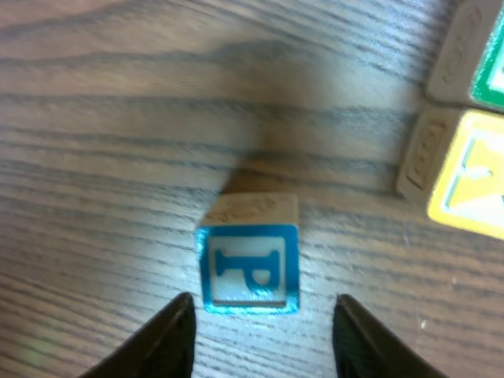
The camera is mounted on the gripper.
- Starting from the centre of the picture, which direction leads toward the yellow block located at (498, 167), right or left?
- Right.
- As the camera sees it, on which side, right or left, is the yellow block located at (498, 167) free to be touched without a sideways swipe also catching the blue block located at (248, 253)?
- Right.
